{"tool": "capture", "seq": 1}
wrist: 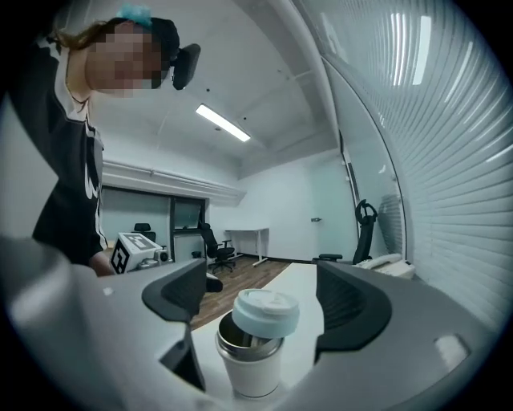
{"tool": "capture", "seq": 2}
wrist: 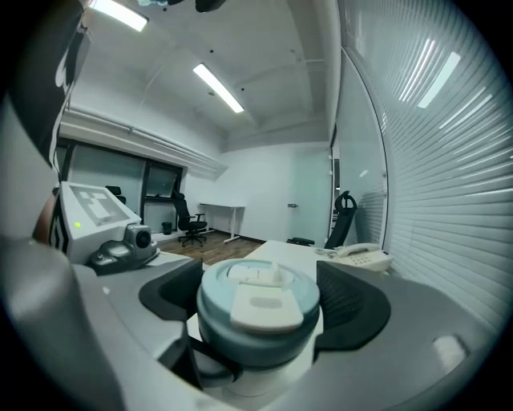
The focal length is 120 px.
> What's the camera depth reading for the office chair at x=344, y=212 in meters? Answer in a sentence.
The range from the camera to the office chair at x=344, y=212 is 0.75 m.
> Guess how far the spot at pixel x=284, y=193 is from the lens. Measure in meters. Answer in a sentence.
The photo places the spot at pixel x=284, y=193 at a depth of 2.65 m.
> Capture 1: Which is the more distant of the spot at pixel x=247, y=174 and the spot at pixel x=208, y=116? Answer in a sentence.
From the camera's viewpoint, the farther of the spot at pixel x=247, y=174 and the spot at pixel x=208, y=116 is the spot at pixel x=247, y=174.
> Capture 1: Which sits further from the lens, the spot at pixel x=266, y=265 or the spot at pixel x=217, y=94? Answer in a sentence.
Comparing how far the spot at pixel x=217, y=94 and the spot at pixel x=266, y=265 are from the camera, the farther is the spot at pixel x=266, y=265.
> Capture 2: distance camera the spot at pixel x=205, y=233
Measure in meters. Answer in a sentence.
In camera coordinates, the spot at pixel x=205, y=233 has a depth of 3.09 m.
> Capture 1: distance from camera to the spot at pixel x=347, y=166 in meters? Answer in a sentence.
From the lens, the spot at pixel x=347, y=166 is about 2.08 m away.
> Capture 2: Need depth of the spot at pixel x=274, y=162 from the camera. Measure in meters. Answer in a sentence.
Along the camera's viewing axis, the spot at pixel x=274, y=162 is 2.79 m out.
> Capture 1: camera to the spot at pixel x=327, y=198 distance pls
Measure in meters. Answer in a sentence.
The photo places the spot at pixel x=327, y=198 at a depth of 2.29 m.
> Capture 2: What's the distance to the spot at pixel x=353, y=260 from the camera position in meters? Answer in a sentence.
The camera is separated from the spot at pixel x=353, y=260 by 0.38 m.
